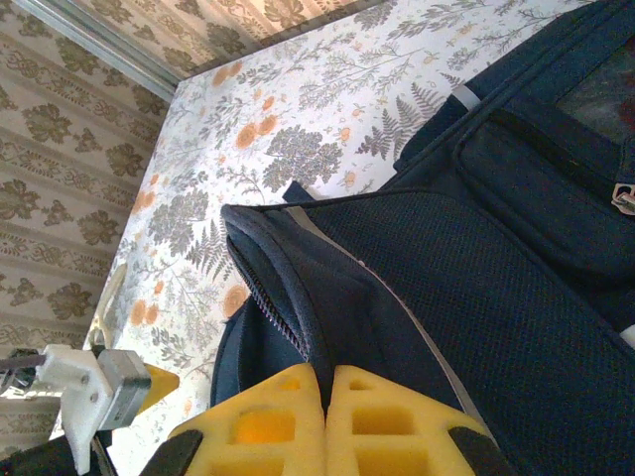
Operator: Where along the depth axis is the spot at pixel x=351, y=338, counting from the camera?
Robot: About 10.9 cm.
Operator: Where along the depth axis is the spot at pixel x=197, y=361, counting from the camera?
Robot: About 45.6 cm.
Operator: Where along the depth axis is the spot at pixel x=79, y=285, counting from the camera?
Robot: About 70.6 cm.
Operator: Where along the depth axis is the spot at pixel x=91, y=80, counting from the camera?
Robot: About 70.3 cm.
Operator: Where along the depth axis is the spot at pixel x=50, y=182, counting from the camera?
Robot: About 66.2 cm.
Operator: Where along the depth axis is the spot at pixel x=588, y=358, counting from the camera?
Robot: About 15.9 cm.
